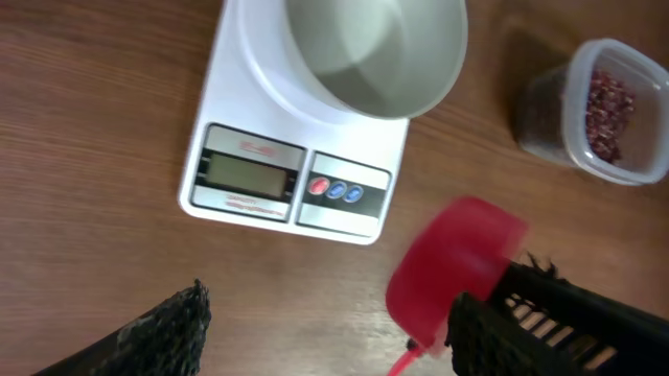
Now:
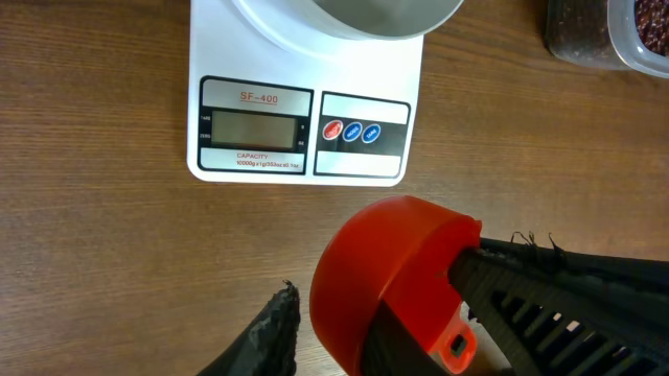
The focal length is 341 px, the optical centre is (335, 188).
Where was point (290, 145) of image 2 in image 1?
[277, 194]
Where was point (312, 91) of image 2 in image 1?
[305, 149]
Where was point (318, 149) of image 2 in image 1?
[303, 202]
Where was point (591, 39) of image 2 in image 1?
[551, 139]
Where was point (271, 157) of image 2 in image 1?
[258, 202]
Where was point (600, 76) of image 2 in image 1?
[560, 171]
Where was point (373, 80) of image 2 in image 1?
[361, 148]
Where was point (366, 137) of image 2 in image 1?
[348, 196]
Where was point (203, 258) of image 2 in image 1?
[175, 291]
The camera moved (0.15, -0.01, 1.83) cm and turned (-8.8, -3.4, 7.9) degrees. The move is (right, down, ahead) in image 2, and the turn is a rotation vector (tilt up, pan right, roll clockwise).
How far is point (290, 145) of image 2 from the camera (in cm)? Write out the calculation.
Same point in image 1: (277, 194)
Lens distortion: small
Without the rotation = (277, 194) rotated by (8.8, 3.4, -7.9) degrees = (295, 148)
Disparity in x = 295 - 290 = 5 px, too small to triangulate
Depth by eye ≈ 22.1 cm
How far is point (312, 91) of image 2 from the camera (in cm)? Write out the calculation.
Same point in image 1: (305, 149)
Lens distortion: small
Without the rotation = (305, 149) rotated by (8.8, 3.4, -7.9) degrees = (316, 98)
Disparity in y = 98 - 91 = 7 px, too small to triangulate
Depth by eye ≈ 21.7 cm
